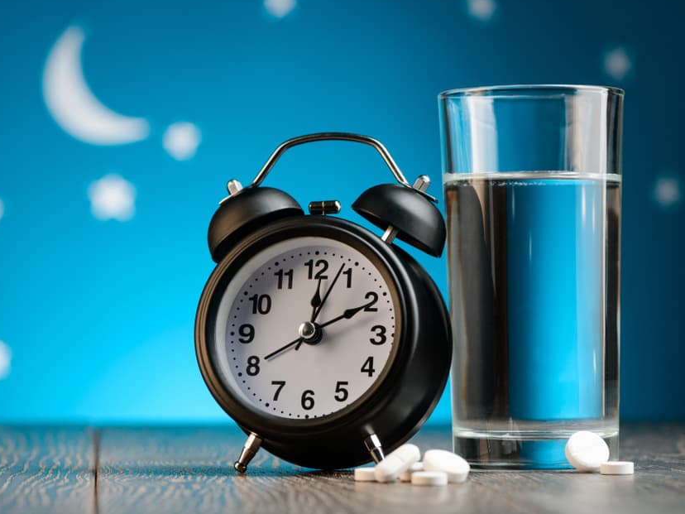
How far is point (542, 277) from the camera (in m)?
0.665
